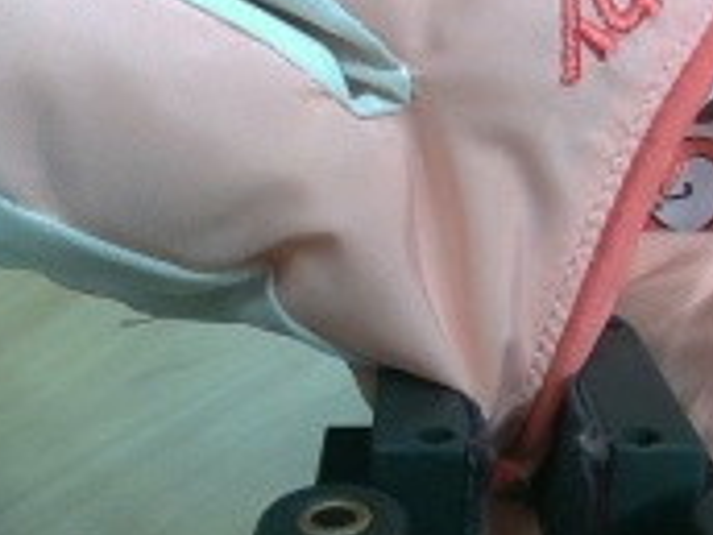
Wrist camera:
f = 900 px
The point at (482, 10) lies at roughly 9.0 cm from the camera.
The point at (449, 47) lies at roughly 9.1 cm from the camera.
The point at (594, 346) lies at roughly 9.7 cm from the camera.
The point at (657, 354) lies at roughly 10.2 cm from the camera.
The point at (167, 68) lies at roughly 8.7 cm from the camera.
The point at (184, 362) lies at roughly 30.1 cm from the camera.
